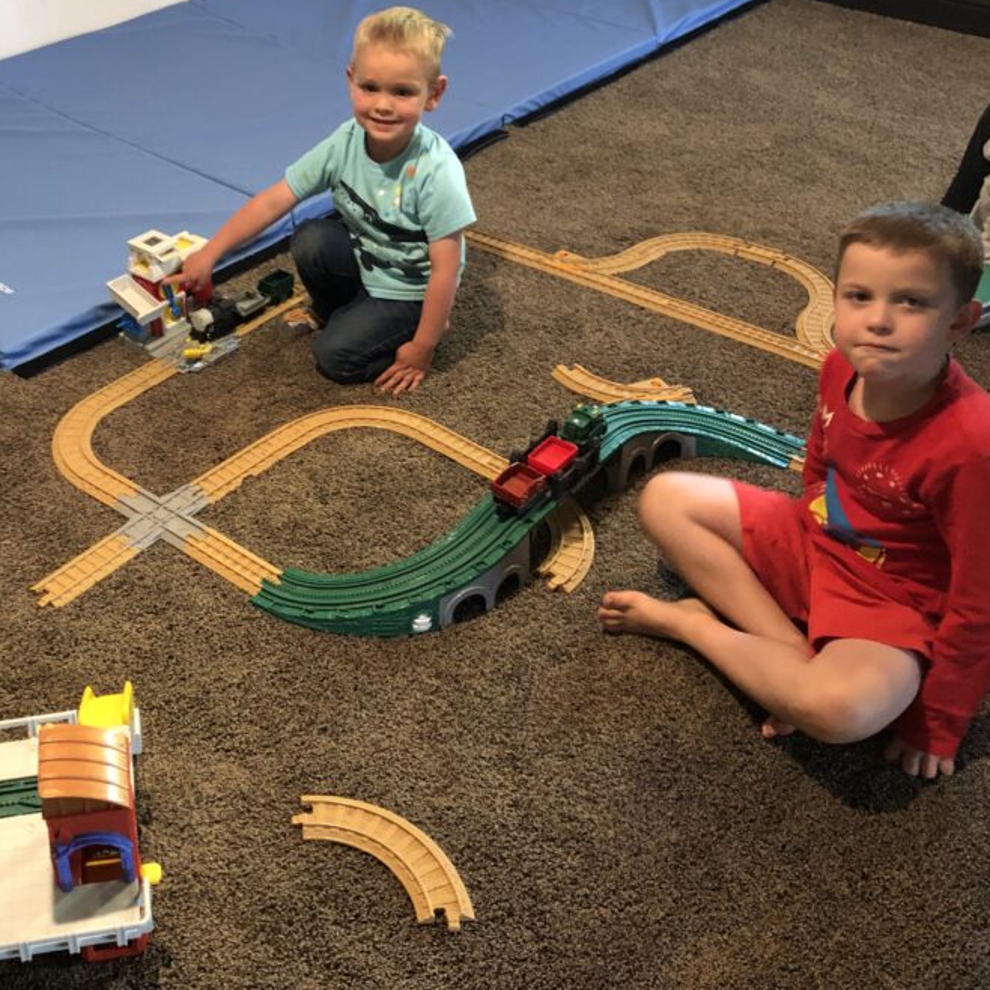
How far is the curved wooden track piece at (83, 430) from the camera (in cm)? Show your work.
Endpoints: (157, 360), (122, 514)
Actual span ≈ 27.2 cm
Span in pixels = √((157 − 122)² + (514 − 360)²) = 158 px
Focal length ≈ 1200 px
Depth = focal length × actual span / span in pixels = 1200 × 27.2 / 158 = 206.6 cm
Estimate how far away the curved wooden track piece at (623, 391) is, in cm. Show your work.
Endpoints: (552, 377), (695, 400)
Actual span ≈ 25.7 cm
Span in pixels = √((695 − 552)² + (400 − 377)²) = 145 px
Depth = focal length × actual span / span in pixels = 1200 × 25.7 / 145 = 212.7 cm
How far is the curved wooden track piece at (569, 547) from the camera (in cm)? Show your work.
Endpoints: (574, 502), (552, 591)
Actual span ≈ 13.8 cm
Span in pixels = √((574 − 552)² + (591 − 502)²) = 92 px
Depth = focal length × actual span / span in pixels = 1200 × 13.8 / 92 = 180.0 cm
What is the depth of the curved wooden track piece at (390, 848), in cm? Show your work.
Endpoints: (304, 795), (474, 919)
Actual span ≈ 24.8 cm
Span in pixels = √((474 − 304)² + (919 − 795)²) = 210 px
Depth = focal length × actual span / span in pixels = 1200 × 24.8 / 210 = 141.7 cm
